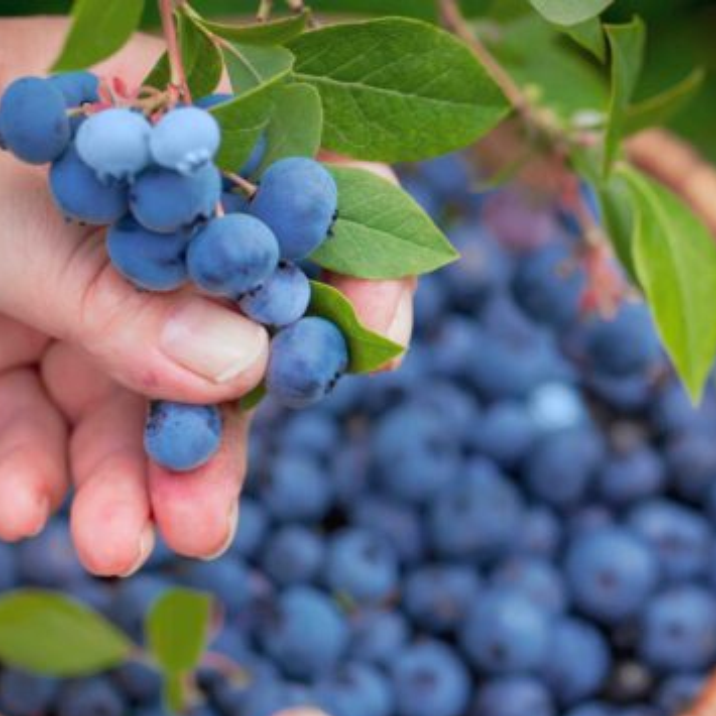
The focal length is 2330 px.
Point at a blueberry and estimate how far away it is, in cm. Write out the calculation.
Location: (610, 573)
Opposite edges: (589, 533), (632, 614)
Size in pixels = √((632 - 589)² + (614 - 533)²) = 92 px
Actual size ≈ 1.8 cm
Depth = focal length × actual size / size in pixels = 2330 × 1.8 / 92 = 45.6 cm
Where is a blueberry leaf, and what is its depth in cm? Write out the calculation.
Location: (678, 277)
Opposite edges: (644, 174), (698, 398)
Size in pixels = √((698 - 644)² + (398 - 174)²) = 230 px
Actual size ≈ 3.7 cm
Depth = focal length × actual size / size in pixels = 2330 × 3.7 / 230 = 37.5 cm
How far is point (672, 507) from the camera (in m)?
0.47
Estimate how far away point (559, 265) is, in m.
0.48
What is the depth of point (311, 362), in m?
0.31
